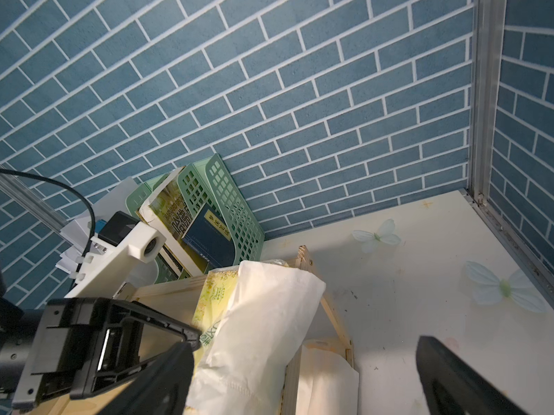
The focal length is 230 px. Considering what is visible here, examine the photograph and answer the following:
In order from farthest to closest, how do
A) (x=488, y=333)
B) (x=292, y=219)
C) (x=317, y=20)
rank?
(x=292, y=219) > (x=317, y=20) > (x=488, y=333)

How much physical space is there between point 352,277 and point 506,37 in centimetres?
48.0

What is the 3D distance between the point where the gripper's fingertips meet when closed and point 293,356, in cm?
11.1

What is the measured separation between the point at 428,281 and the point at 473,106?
348 mm

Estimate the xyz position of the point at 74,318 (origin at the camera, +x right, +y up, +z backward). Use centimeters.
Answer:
(-16.6, -8.6, -20.7)

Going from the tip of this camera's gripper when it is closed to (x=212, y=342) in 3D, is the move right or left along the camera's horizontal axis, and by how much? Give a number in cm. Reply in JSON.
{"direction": "left", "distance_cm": 6.1}

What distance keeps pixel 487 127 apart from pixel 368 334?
0.452 metres

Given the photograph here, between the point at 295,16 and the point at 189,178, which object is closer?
the point at 295,16

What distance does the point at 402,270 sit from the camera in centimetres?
44.7

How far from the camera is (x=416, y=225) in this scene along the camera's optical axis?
0.513 m

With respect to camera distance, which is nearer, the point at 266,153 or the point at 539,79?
the point at 539,79

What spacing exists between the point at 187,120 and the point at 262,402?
0.554 metres

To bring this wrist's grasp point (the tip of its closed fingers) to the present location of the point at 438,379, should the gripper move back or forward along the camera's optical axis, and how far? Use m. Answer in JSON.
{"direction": "back", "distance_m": 0.021}

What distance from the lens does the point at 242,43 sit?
1.530 ft

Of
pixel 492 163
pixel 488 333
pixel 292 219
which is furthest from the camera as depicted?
pixel 292 219

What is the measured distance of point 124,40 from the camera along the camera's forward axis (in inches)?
19.49

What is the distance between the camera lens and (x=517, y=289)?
33.5 cm

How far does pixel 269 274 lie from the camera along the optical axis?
0.218m

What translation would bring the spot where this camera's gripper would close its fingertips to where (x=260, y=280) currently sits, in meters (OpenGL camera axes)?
(-0.024, -0.010, -0.123)

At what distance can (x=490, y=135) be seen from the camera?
1.469 ft

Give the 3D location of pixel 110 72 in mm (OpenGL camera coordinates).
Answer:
(-346, 263, -534)

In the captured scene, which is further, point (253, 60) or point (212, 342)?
point (253, 60)

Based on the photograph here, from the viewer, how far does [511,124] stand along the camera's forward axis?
39.1 cm

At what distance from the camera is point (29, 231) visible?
29.60 inches

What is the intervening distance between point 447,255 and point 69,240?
0.768 meters

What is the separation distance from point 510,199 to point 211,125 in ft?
2.181

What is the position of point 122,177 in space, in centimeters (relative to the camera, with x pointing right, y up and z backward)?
(-42.1, 7.6, -68.9)
